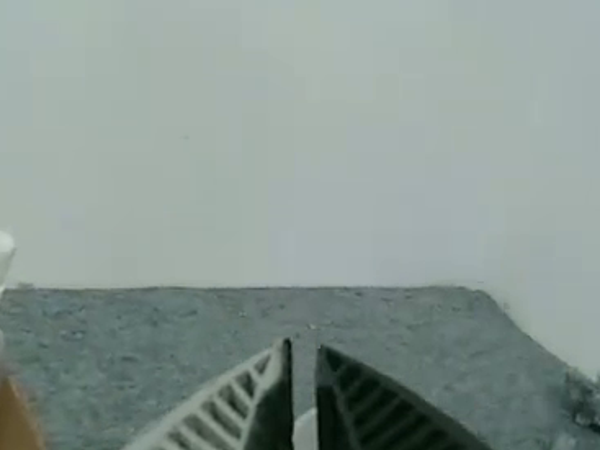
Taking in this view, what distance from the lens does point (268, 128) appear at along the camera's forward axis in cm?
65.7

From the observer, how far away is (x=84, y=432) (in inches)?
19.33

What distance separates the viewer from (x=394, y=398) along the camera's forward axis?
0.109 metres

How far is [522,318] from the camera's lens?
876 millimetres

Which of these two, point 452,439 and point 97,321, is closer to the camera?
point 452,439

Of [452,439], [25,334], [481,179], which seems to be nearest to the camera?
[452,439]

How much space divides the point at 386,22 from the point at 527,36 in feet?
0.576

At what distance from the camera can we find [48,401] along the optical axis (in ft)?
1.669

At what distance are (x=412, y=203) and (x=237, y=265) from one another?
20.5cm

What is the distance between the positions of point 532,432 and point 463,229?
267 millimetres

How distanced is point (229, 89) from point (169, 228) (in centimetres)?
13.5

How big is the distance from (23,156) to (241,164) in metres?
0.176

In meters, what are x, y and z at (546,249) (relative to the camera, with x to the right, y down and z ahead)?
(0.291, 0.029, 0.846)

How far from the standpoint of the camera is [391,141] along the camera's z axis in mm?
729

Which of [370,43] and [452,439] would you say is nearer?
[452,439]

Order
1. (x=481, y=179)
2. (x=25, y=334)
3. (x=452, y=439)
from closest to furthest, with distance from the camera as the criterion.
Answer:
(x=452, y=439)
(x=25, y=334)
(x=481, y=179)

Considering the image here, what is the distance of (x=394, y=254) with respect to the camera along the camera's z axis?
81.4 centimetres

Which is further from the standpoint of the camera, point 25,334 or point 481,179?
point 481,179

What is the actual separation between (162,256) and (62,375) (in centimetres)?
15.4

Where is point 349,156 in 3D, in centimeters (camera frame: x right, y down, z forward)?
(4.8, -6.7, 71.3)

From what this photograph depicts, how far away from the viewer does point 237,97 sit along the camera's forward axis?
627mm

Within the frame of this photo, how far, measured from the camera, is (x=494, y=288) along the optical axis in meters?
0.887

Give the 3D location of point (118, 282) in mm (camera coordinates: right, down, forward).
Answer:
(-153, 49, 644)
